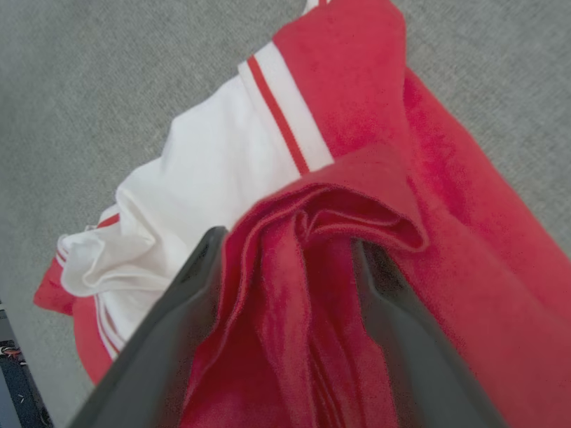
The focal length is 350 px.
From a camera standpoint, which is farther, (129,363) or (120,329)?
(120,329)

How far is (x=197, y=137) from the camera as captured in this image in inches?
4.89

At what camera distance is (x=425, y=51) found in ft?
0.415

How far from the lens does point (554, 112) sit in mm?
112

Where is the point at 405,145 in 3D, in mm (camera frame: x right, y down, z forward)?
(39, -22, 112)

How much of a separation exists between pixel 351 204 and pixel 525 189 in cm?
6.1

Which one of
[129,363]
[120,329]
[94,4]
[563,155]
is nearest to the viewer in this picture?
[129,363]

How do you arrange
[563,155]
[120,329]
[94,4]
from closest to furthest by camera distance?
[563,155] → [120,329] → [94,4]

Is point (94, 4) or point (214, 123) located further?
point (94, 4)

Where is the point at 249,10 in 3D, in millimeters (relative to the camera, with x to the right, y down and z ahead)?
(-16, -92, 152)

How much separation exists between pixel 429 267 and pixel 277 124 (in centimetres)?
6.7

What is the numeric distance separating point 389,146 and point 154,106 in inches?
4.53

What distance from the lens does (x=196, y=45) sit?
16.0cm

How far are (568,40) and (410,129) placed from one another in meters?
0.061

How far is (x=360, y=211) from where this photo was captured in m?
0.096

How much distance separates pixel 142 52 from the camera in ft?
0.561

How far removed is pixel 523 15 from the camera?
119 millimetres

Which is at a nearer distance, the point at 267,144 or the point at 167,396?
the point at 167,396

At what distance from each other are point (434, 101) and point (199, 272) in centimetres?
9.5

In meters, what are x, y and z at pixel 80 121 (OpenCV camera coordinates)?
(-0.112, -0.050, 0.182)

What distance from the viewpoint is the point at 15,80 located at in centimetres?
20.9

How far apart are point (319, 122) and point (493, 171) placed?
0.058 m

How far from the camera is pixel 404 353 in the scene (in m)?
0.073
